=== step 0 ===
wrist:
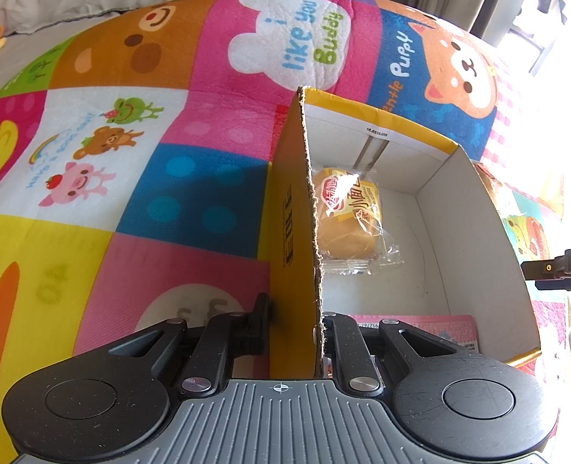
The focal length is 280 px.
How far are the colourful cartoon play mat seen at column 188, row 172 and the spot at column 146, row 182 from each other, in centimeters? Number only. 3.4
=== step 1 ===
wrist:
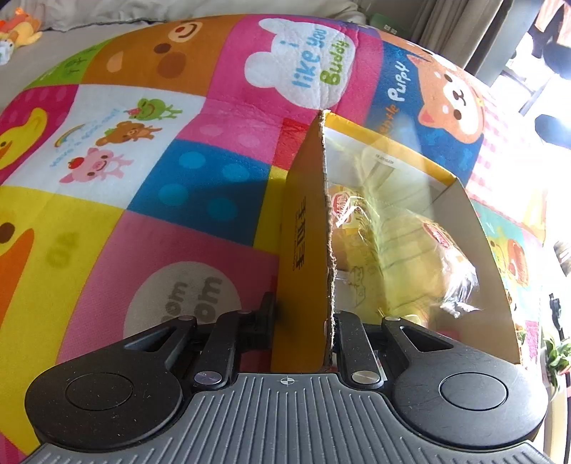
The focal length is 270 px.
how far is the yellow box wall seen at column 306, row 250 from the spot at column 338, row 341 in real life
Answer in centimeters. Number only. 5.7
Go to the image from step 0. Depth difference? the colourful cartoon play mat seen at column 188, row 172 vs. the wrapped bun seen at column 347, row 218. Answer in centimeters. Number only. 3.3
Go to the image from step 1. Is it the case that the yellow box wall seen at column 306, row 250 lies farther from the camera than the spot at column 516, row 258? No
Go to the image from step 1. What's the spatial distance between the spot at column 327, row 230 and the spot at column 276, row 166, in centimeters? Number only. 15.3
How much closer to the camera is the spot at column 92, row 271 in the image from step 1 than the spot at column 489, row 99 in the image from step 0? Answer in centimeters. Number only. 15.7
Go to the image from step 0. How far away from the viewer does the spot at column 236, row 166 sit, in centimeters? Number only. 22.3
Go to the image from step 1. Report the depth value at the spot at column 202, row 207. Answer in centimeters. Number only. 19.1
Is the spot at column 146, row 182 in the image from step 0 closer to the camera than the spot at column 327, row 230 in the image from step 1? No
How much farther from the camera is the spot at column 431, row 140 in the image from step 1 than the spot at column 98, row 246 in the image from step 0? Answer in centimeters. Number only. 16.5
